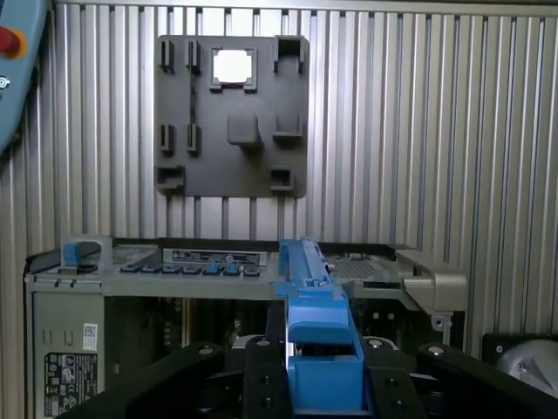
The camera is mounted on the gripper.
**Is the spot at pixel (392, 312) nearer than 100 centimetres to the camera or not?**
yes

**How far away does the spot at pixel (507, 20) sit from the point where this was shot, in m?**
0.484 metres

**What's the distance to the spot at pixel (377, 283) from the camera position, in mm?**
338 millimetres

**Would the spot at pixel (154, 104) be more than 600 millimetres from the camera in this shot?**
no

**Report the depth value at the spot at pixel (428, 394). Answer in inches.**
4.2 inches

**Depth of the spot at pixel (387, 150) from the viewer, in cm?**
48.6 centimetres

